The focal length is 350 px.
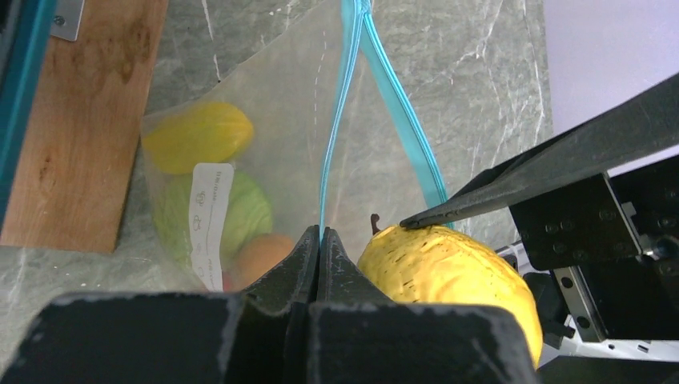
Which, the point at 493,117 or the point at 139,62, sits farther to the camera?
the point at 493,117

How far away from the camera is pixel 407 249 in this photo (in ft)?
0.461

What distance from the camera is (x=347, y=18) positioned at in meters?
0.422

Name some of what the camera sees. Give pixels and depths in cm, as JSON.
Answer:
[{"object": "teal-blue zipper", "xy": [336, 120], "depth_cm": 41.5}]

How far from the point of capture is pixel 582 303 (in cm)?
16.9

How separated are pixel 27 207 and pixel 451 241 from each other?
323mm

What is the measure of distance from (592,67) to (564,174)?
24.29 inches

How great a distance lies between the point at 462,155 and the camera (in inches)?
20.86

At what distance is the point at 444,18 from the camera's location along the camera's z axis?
50.5 centimetres

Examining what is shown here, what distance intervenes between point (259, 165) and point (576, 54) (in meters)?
0.601

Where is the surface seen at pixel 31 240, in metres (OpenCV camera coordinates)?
(-0.247, 0.037, 0.275)

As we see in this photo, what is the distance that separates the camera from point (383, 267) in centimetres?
13.7

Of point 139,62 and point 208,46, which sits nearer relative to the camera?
point 139,62

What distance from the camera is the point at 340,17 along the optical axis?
1.376 ft

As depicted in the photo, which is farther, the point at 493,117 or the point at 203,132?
the point at 493,117

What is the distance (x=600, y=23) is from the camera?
570 mm

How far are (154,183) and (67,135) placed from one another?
7.5cm

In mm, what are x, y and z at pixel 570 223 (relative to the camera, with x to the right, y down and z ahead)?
(111, 14, 164)
